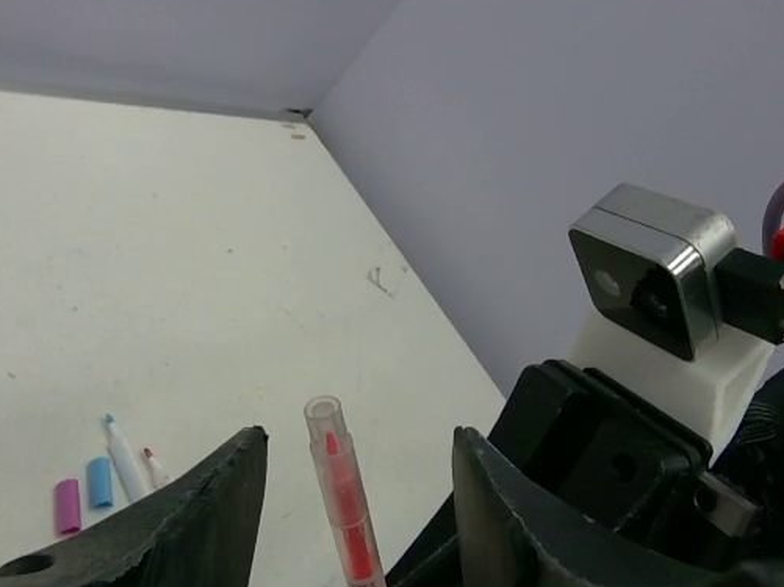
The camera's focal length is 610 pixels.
[INFO] the uncapped pen lateral position vs fingertips (m): 0.169 left
[INFO] the purple cap at 66,506 side-to-side offset (m): 0.186 left
[INFO] range to the blue cap at 100,481 from gripper tips (m): 0.294
